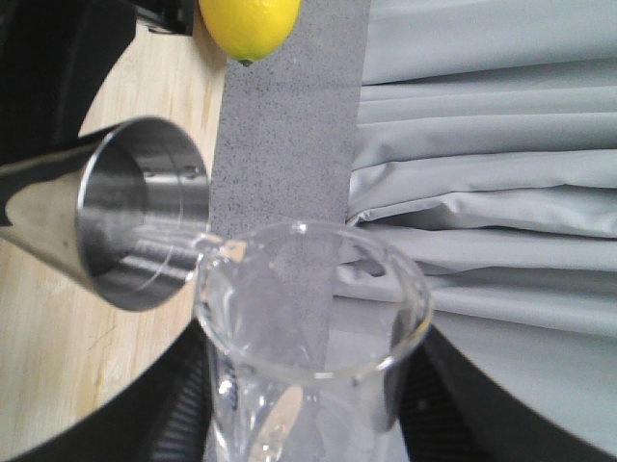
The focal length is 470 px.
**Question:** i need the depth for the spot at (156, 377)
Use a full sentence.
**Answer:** In this image, the depth of the spot at (156, 377) is roughly 84 millimetres.

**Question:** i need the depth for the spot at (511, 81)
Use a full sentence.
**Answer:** In this image, the depth of the spot at (511, 81) is roughly 597 millimetres.

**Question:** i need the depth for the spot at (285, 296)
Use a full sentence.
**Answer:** In this image, the depth of the spot at (285, 296) is roughly 128 millimetres.

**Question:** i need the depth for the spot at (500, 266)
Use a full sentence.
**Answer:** In this image, the depth of the spot at (500, 266) is roughly 537 millimetres.

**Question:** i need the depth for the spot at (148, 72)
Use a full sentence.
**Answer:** In this image, the depth of the spot at (148, 72) is roughly 271 millimetres.

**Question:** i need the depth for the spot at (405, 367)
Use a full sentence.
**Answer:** In this image, the depth of the spot at (405, 367) is roughly 102 millimetres.

